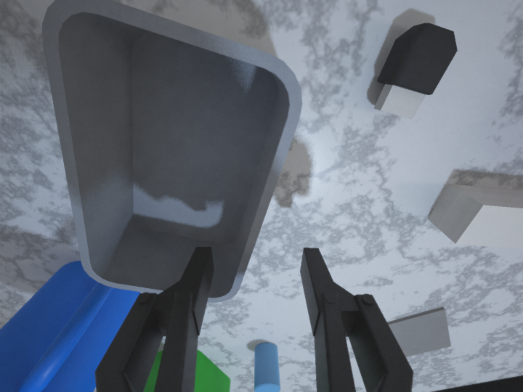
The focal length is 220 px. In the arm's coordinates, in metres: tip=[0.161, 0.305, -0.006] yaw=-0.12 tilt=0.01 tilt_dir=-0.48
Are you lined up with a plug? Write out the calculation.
Plug: at (415, 68)
Going straight down, the gripper lands at: (257, 214)
Offset right in the picture ≈ 0.069 m
Offset up in the picture ≈ 0.093 m
Picture right, in the arm's axes = (cos(yaw), sin(yaw)) = (cos(-0.12), sin(-0.12)) = (0.993, -0.120)
Picture up, in the arm's axes = (-sin(yaw), cos(yaw)) = (0.120, 0.993)
Move = offset right × picture right + offset up × picture up = 0.069 × (0.993, -0.120) + 0.093 × (0.120, 0.993) = (0.080, 0.084) m
Target = tip + move = (0.161, 0.305) + (0.080, 0.084) = (0.241, 0.389) m
Distance to move = √(0.080² + 0.084²) = 0.116 m
Lined up (within 0.02 m)? 0.116 ≥ 0.02, so no
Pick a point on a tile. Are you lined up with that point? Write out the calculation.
Tile: at (422, 332)
Going straight down, the gripper lands at: (257, 214)
Offset right in the picture ≈ 0.176 m
Offset up in the picture ≈ -0.149 m
Picture right, in the arm's axes = (cos(yaw), sin(yaw)) = (cos(-0.12), sin(-0.12)) = (0.993, -0.120)
Picture up, in the arm's axes = (-sin(yaw), cos(yaw)) = (0.120, 0.993)
Move = offset right × picture right + offset up × picture up = 0.176 × (0.993, -0.120) + (-0.149) × (0.120, 0.993) = (0.157, -0.169) m
Target = tip + move = (0.161, 0.305) + (0.157, -0.169) = (0.318, 0.136) m
Distance to move = √(0.157² + (-0.169)²) = 0.231 m
Lined up (within 0.02 m)? 0.231 ≥ 0.02, so no
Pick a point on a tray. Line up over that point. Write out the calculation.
Tray: at (165, 141)
Going straight down, the gripper lands at: (257, 214)
Offset right in the picture ≈ -0.054 m
Offset up in the picture ≈ 0.054 m
Picture right, in the arm's axes = (cos(yaw), sin(yaw)) = (cos(-0.12), sin(-0.12)) = (0.993, -0.120)
Picture up, in the arm's axes = (-sin(yaw), cos(yaw)) = (0.120, 0.993)
Move = offset right × picture right + offset up × picture up = -0.054 × (0.993, -0.120) + 0.054 × (0.120, 0.993) = (-0.047, 0.060) m
Target = tip + move = (0.161, 0.305) + (-0.047, 0.060) = (0.114, 0.365) m
Distance to move = √((-0.047)² + 0.060²) = 0.076 m
Lined up already (within 0.02 m)? 0.076 ≥ 0.02, so no
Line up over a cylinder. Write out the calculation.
Cylinder: at (266, 368)
Going straight down, the gripper lands at: (257, 214)
Offset right in the picture ≈ 0.011 m
Offset up in the picture ≈ -0.171 m
Picture right, in the arm's axes = (cos(yaw), sin(yaw)) = (cos(-0.12), sin(-0.12)) = (0.993, -0.120)
Picture up, in the arm's axes = (-sin(yaw), cos(yaw)) = (0.120, 0.993)
Move = offset right × picture right + offset up × picture up = 0.011 × (0.993, -0.120) + (-0.171) × (0.120, 0.993) = (-0.010, -0.171) m
Target = tip + move = (0.161, 0.305) + (-0.010, -0.171) = (0.151, 0.134) m
Distance to move = √((-0.010)² + (-0.171)²) = 0.171 m
Lined up already (within 0.02 m)? 0.171 ≥ 0.02, so no
